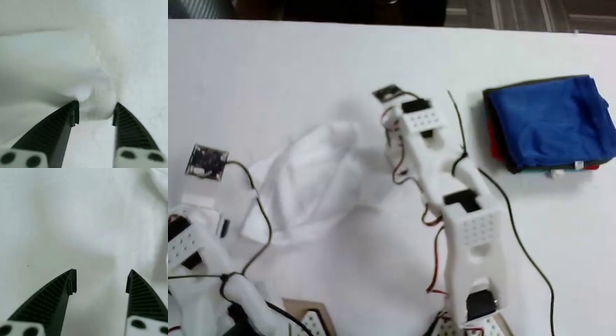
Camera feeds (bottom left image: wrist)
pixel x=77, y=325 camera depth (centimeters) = 17.3
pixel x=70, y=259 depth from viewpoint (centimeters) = 17.1
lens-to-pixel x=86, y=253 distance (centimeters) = 16.3
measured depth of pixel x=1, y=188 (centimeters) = 20.2
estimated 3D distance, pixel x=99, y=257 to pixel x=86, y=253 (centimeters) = 1.5
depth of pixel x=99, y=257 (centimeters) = 15.8
